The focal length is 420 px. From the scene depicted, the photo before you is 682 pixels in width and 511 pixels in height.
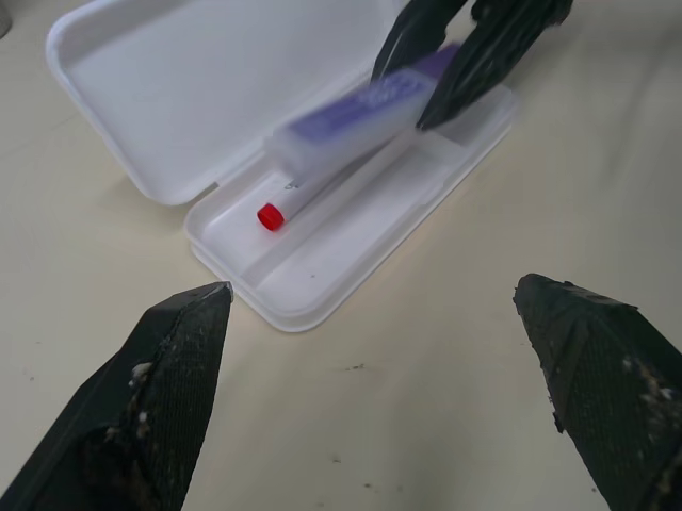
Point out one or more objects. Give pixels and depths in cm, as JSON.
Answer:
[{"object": "tray", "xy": [309, 261], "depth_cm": 20.8}, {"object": "red marker", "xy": [273, 215], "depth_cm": 21.2}]

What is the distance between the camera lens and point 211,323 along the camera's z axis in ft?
0.287

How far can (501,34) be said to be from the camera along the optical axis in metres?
0.186

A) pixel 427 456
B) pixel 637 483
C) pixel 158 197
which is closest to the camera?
pixel 637 483

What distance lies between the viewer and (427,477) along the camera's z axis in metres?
0.152

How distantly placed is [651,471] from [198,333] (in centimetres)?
7.6

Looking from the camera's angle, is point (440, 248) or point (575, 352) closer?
point (575, 352)

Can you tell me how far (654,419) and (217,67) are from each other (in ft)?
0.690

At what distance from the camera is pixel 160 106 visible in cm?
19.2

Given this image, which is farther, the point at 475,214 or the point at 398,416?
the point at 475,214

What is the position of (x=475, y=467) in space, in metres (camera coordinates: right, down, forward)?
(0.048, 0.074, 0.148)

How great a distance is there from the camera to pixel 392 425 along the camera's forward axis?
166 millimetres

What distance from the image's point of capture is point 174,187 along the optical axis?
209 millimetres

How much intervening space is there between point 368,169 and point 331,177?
0.069 ft

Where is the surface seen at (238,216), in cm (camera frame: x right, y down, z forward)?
(-5.3, -2.2, 22.4)

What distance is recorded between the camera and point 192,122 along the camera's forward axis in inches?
8.05

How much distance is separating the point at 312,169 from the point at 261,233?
0.051 m

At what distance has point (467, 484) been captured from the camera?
0.480 feet
